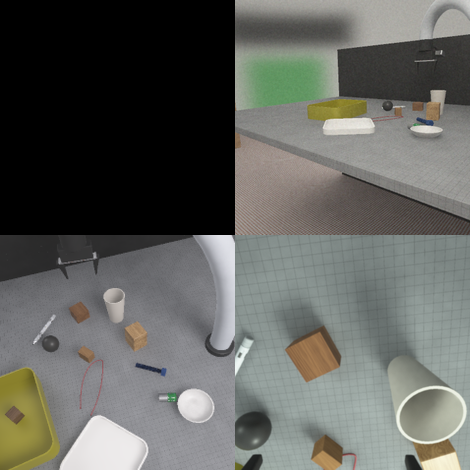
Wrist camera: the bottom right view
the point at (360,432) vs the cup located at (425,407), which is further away The point at (360,432).
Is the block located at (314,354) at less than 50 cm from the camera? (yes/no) yes
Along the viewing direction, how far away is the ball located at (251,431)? I'd say 28.1 cm.
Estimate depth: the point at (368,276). About 25.8 cm from the camera.
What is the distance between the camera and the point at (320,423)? About 33.6 cm from the camera.
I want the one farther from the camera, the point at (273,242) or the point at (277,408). The point at (277,408).
